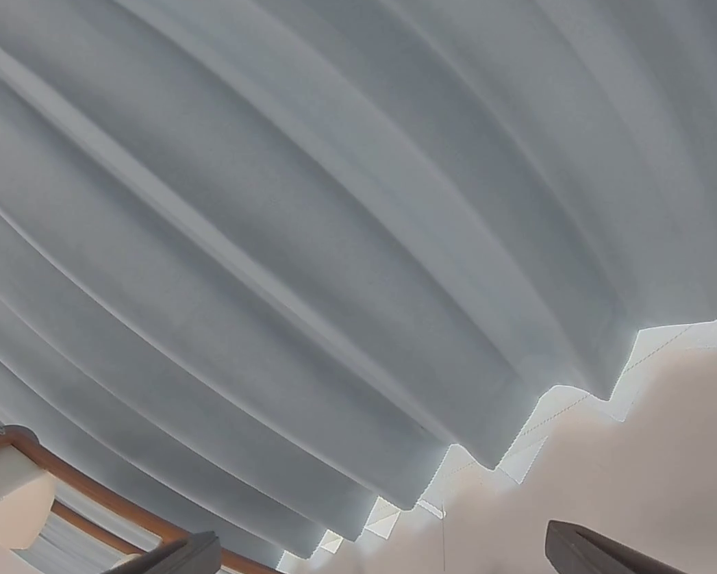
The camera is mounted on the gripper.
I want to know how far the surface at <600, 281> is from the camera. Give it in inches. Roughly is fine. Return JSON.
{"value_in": 17}
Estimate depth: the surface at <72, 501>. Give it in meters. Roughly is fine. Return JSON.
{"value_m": 0.62}
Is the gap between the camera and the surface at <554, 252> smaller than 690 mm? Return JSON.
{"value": true}
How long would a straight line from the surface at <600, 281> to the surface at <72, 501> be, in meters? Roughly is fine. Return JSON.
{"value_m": 1.16}
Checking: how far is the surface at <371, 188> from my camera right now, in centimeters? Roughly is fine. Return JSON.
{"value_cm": 43}
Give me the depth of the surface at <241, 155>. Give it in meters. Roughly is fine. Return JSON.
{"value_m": 0.41}
